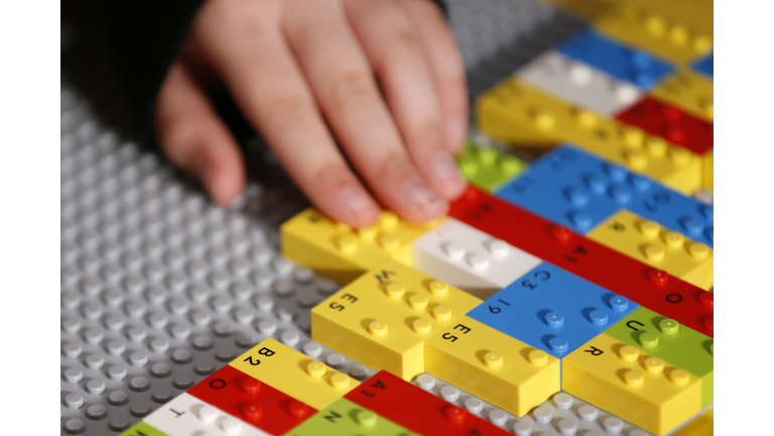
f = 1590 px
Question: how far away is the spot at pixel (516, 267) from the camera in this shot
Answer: 45.9 centimetres

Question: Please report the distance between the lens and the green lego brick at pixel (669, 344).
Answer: 42.6 centimetres

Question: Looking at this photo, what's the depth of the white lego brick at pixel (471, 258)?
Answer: 46.2 centimetres

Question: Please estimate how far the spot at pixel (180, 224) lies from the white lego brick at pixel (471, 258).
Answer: 9.7 centimetres

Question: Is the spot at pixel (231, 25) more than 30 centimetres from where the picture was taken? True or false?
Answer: True

